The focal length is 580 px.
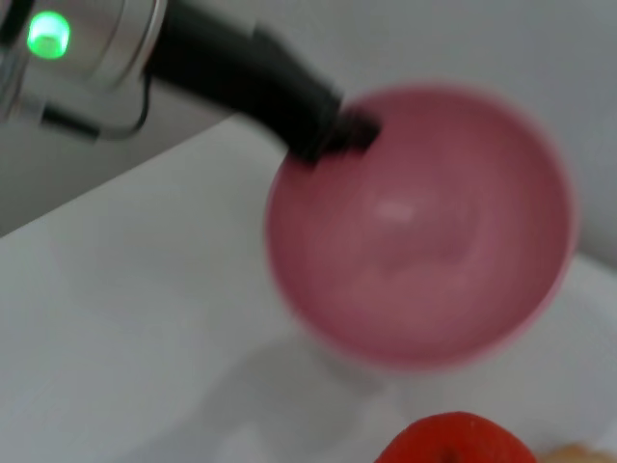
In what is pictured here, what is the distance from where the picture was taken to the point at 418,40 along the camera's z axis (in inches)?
20.95

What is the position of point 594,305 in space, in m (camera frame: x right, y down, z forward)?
(0.203, 0.053, 0.428)

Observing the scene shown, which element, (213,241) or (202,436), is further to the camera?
(213,241)

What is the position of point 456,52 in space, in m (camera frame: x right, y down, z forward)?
(0.122, -0.156, 0.507)

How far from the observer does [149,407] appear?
0.427 m

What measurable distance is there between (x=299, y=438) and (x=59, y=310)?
263mm

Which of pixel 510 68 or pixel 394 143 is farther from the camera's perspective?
pixel 510 68

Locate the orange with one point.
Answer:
(453, 442)

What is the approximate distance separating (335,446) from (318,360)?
0.069m

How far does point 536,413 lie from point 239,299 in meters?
0.243

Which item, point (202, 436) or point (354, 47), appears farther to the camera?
point (354, 47)

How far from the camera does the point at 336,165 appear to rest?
360mm

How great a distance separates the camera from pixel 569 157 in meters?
0.476

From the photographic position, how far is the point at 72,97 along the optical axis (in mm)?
811

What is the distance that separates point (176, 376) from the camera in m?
0.443

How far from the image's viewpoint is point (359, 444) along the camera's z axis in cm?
37.8

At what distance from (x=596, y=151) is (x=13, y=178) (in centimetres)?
72.8

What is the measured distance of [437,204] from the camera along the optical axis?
14.14 inches
